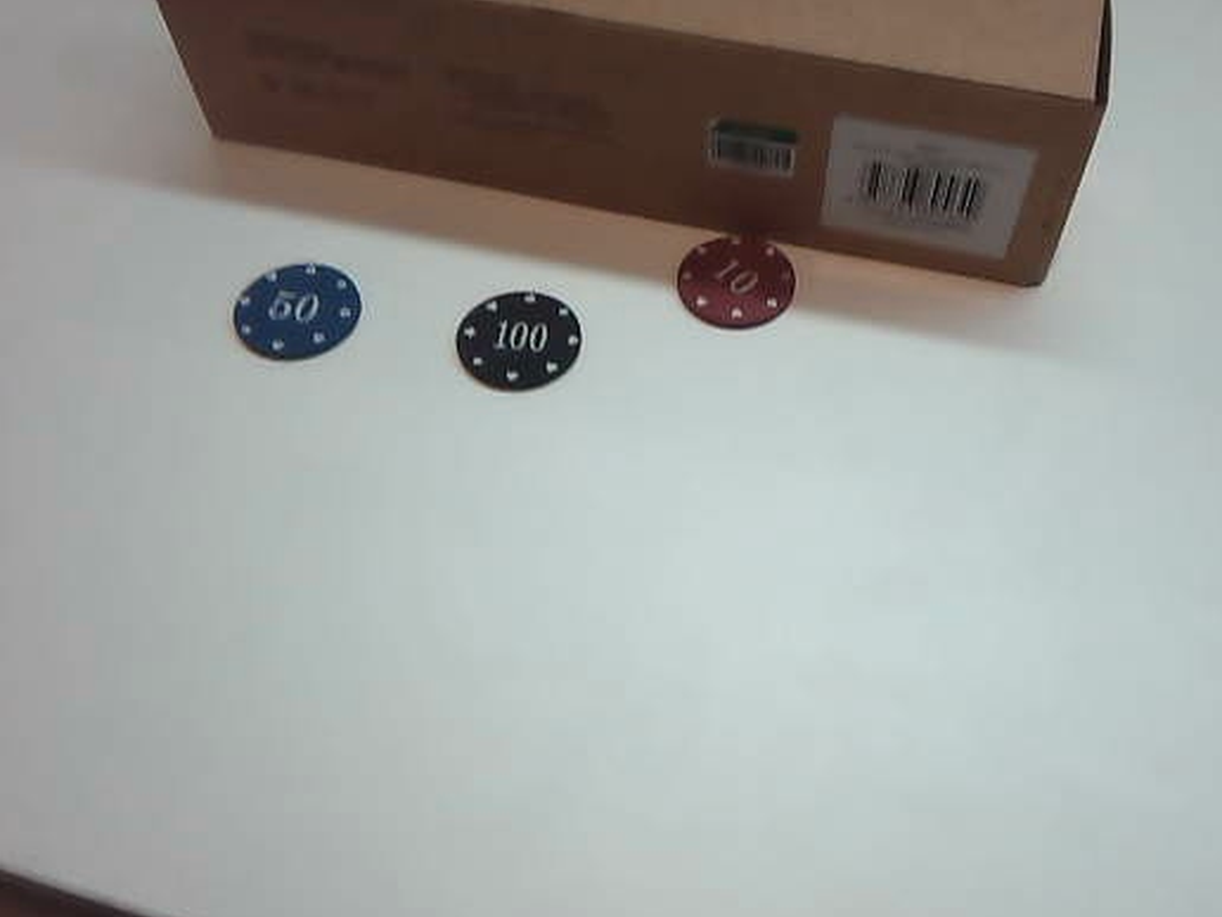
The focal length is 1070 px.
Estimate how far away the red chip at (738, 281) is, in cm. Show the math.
Actual size ≈ 3.8 cm
Opposite edges: (676, 281), (794, 281)
Size in pixels = 794 − 676 = 118 px
Depth = focal length × actual size / size in pixels = 1070 × 3.8 / 118 = 34.5 cm
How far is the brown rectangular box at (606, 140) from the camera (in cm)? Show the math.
Actual size ≈ 28.0 cm
Opposite edges: (245, 140), (1092, 140)
Size in pixels = 1092 − 245 = 847 px
Depth = focal length × actual size / size in pixels = 1070 × 28.0 / 847 = 35.4 cm
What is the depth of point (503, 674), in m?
0.28
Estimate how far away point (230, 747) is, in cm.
26.7
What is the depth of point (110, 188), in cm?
36.5
